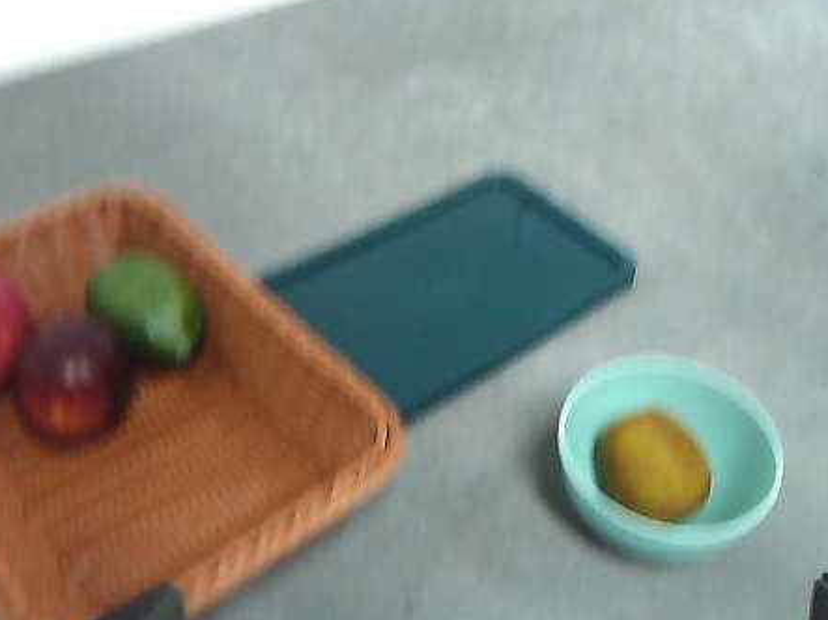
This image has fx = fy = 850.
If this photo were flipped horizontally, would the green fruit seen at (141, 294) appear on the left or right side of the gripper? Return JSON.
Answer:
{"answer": "right"}
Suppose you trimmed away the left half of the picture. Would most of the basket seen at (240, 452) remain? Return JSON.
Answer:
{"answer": "no"}
